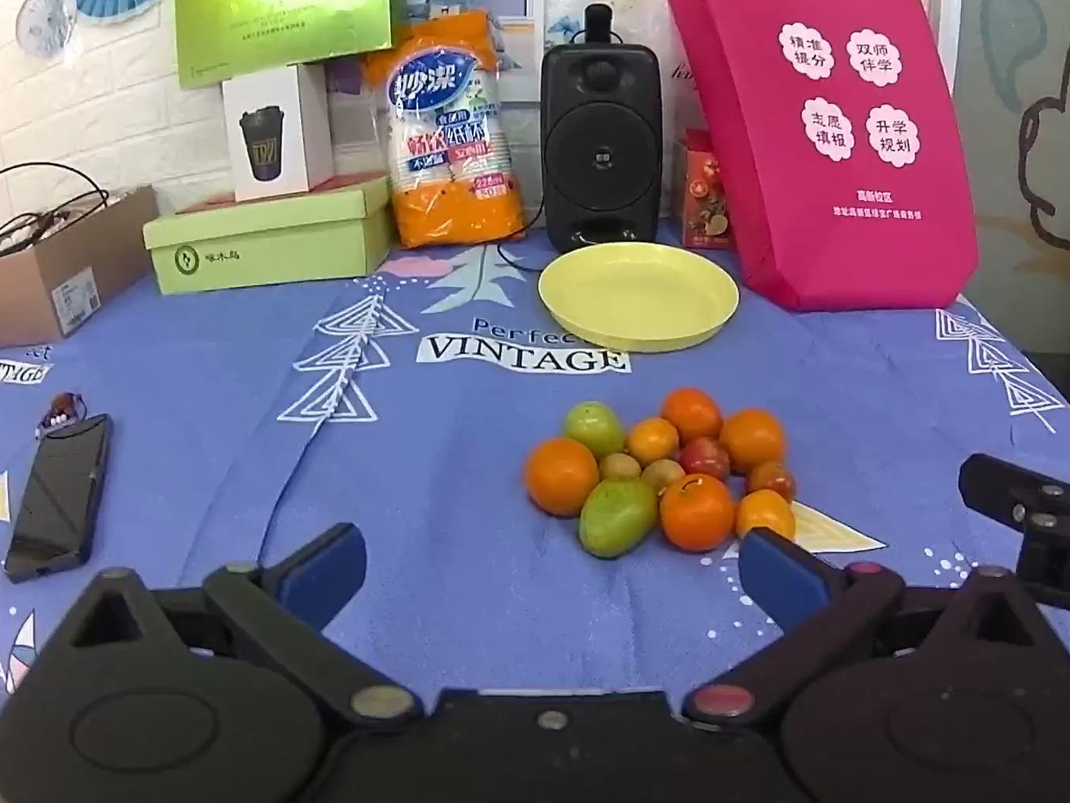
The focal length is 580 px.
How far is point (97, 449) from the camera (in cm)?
34.7
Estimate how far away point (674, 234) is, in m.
0.656
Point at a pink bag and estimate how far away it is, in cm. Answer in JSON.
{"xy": [817, 66], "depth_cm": 50.9}
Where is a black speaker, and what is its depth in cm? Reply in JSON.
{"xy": [599, 87], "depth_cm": 53.7}
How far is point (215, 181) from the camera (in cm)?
66.9
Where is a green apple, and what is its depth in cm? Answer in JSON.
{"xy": [591, 422], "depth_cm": 34.1}
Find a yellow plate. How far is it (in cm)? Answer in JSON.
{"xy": [626, 295], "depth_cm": 54.5}
